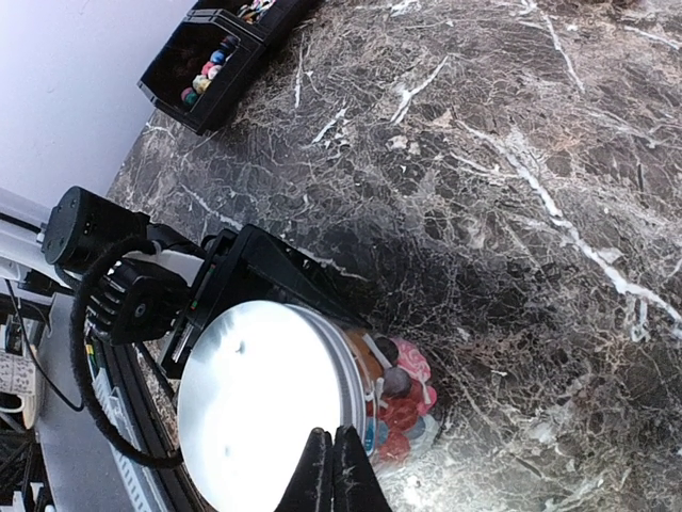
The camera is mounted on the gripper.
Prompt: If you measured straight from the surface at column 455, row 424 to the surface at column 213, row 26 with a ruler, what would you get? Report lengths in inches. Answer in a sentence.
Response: The vector from the surface at column 455, row 424 to the surface at column 213, row 26 has a length of 17.1 inches.

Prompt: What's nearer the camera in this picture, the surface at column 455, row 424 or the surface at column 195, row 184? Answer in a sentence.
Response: Checking the surface at column 455, row 424 against the surface at column 195, row 184, the one with less depth is the surface at column 455, row 424.

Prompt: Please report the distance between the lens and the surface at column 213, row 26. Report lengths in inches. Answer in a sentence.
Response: The camera is separated from the surface at column 213, row 26 by 13.4 inches.

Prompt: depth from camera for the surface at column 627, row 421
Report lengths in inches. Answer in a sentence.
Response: The surface at column 627, row 421 lies at roughly 4.8 inches from the camera.

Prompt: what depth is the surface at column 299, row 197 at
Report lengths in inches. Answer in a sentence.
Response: Along the camera's viewing axis, the surface at column 299, row 197 is 11.2 inches out.

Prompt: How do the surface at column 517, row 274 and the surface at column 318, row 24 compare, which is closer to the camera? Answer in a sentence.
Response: The surface at column 517, row 274 and the surface at column 318, row 24 differ in depth, and the closer of them is the surface at column 517, row 274.

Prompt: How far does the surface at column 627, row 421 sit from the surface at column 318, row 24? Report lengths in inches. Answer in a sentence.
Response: The surface at column 627, row 421 lies at a distance from the surface at column 318, row 24 of about 17.0 inches.

